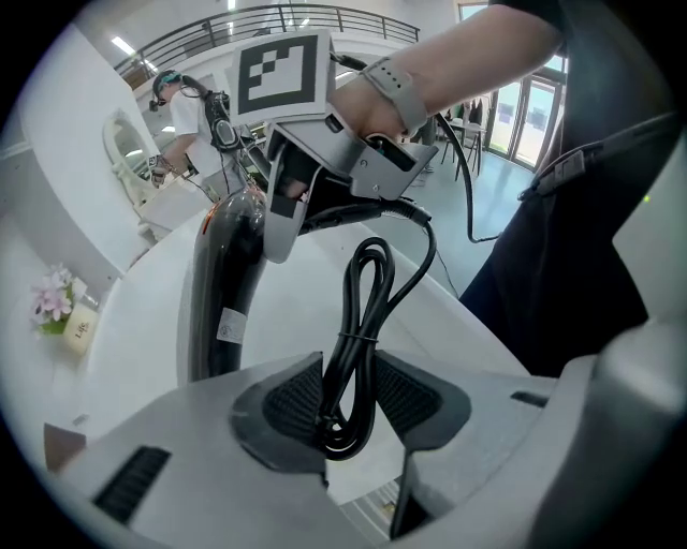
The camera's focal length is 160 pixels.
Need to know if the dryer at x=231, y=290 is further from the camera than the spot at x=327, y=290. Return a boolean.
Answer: false
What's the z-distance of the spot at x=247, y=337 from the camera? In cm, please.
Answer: about 24.5 centimeters
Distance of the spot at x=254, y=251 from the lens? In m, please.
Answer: about 0.144 meters
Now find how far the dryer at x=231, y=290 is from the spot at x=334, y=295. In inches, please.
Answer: about 6.8 inches
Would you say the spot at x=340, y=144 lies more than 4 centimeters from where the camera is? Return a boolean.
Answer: true
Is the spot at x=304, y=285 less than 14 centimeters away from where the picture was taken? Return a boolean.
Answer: false
